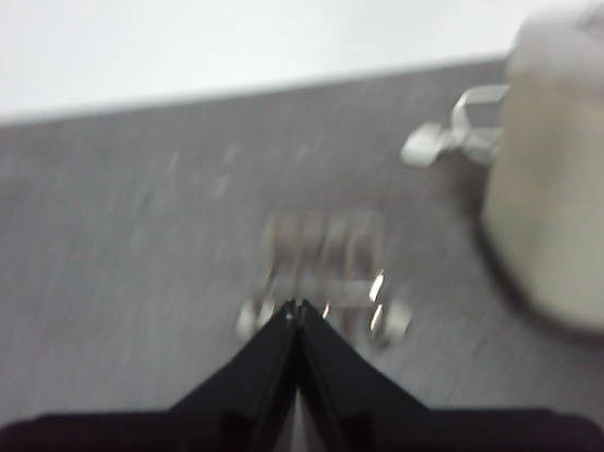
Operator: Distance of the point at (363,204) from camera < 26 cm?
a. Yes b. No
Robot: b
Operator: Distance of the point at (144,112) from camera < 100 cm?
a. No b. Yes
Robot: b
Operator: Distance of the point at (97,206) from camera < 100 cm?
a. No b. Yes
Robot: b
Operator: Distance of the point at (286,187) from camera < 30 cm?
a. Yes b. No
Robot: b
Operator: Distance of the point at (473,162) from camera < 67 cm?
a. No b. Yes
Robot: b
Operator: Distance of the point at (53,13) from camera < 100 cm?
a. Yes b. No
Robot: a
